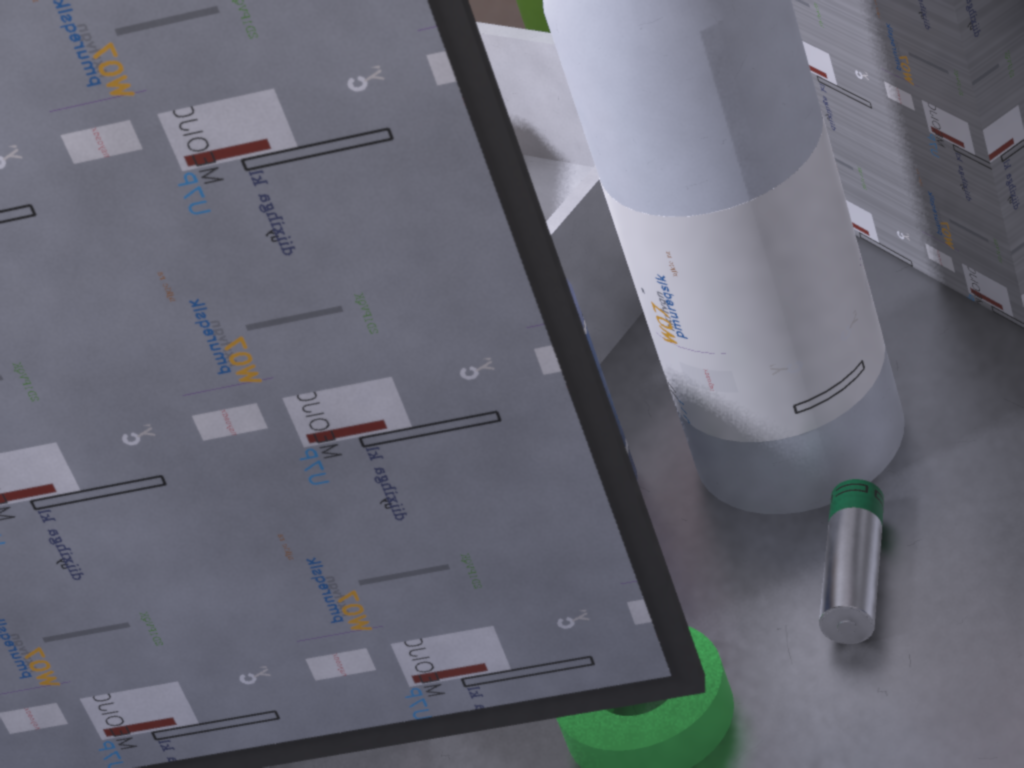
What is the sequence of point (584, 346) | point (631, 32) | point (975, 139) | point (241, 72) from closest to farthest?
point (241, 72), point (584, 346), point (631, 32), point (975, 139)

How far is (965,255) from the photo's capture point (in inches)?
50.13

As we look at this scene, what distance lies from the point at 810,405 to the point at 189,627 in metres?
0.302

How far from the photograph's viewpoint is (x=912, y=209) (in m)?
1.289

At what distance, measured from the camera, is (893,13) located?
120.5 cm

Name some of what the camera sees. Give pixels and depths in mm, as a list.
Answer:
- battery [852,562]: 1164 mm

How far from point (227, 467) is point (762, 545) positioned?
1.070 feet

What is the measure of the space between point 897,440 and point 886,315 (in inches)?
3.34

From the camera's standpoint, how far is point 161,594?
0.990m

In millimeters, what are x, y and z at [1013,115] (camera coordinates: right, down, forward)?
(198, -106, 1207)

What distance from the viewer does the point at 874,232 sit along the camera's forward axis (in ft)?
4.365

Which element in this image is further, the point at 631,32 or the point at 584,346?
the point at 631,32

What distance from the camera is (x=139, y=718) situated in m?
1.028

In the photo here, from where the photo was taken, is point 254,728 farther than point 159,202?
Yes

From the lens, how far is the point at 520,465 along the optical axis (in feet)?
3.107

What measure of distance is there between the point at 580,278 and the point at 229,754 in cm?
34.2

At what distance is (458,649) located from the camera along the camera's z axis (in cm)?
100.1

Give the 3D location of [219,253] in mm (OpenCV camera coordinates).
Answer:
(-86, -38, 897)
